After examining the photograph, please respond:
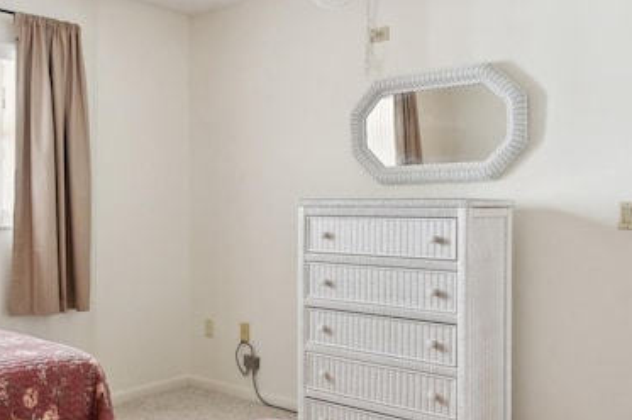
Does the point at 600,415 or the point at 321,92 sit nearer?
the point at 600,415

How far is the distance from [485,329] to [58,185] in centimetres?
222

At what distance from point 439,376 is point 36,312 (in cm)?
204

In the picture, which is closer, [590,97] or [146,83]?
[590,97]

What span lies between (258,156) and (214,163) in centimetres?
36

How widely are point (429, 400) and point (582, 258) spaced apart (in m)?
0.89

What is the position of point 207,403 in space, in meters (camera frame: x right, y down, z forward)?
(-0.64, 1.14, 3.94)

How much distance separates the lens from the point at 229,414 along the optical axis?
3758 millimetres

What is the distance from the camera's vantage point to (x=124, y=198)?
13.0 ft

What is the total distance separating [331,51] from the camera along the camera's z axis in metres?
3.73

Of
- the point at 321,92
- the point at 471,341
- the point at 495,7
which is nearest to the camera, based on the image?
the point at 471,341

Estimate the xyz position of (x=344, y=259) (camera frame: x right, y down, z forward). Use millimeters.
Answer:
(122, 219, 2986)

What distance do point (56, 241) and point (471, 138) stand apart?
6.99 feet

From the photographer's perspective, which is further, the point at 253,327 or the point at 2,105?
the point at 253,327

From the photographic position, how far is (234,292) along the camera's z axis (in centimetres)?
414

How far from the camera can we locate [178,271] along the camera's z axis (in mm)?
4307

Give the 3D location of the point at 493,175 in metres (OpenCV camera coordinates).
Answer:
(0.79, -0.15, 3.13)

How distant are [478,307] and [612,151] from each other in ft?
2.78

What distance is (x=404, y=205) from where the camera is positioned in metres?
2.82

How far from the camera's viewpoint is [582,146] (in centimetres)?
295

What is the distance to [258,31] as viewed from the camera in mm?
4040

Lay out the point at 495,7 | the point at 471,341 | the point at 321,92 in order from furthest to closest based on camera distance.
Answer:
the point at 321,92 → the point at 495,7 → the point at 471,341

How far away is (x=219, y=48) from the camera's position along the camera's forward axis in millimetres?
4230
